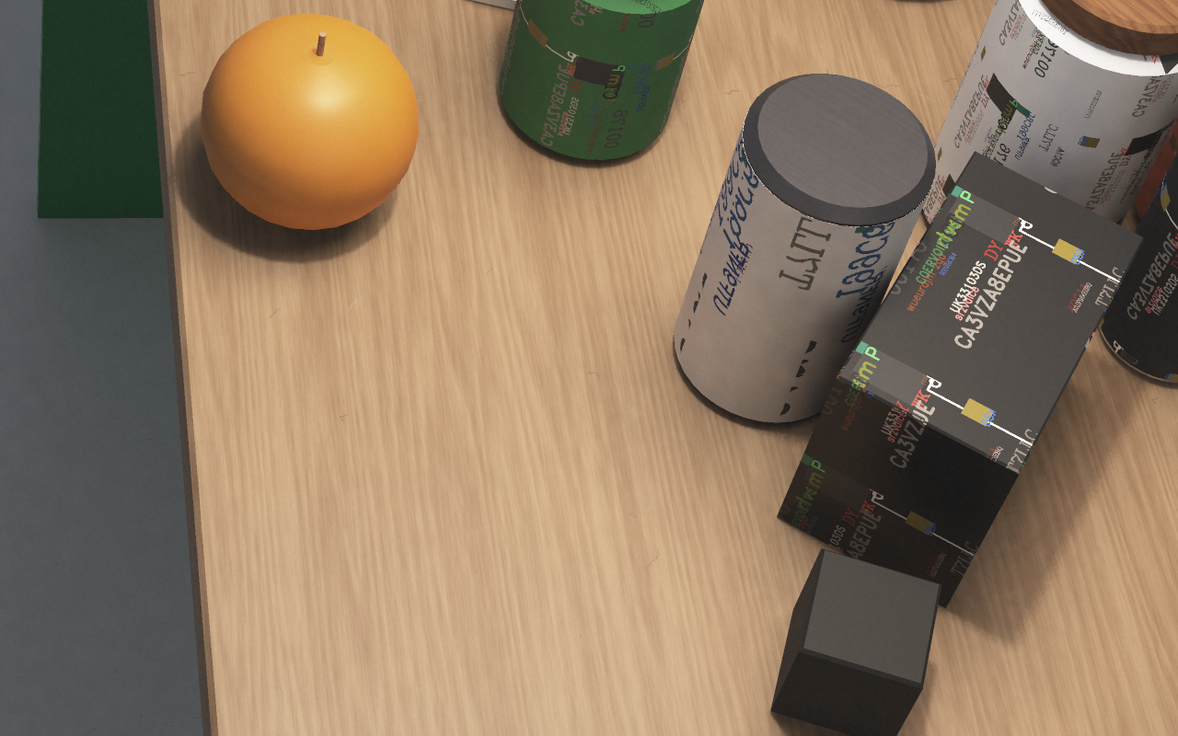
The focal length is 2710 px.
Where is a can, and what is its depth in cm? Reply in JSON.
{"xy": [802, 245], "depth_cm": 89.4}
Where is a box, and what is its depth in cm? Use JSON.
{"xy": [957, 375], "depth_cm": 89.6}
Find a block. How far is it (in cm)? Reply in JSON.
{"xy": [857, 647], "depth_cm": 87.8}
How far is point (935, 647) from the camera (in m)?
0.934
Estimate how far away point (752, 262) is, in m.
0.913
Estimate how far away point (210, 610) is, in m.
0.892
